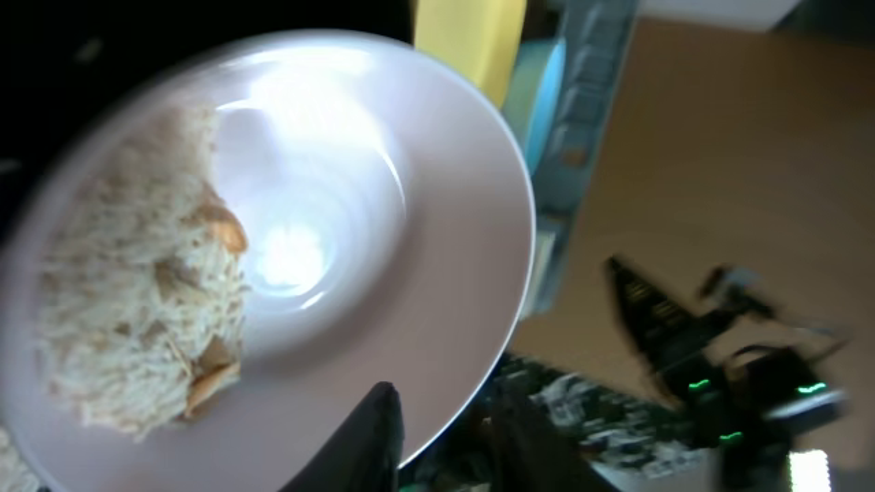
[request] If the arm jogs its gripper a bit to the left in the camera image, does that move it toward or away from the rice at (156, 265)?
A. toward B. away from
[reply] A. toward
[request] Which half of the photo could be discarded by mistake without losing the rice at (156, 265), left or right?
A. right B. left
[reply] A. right
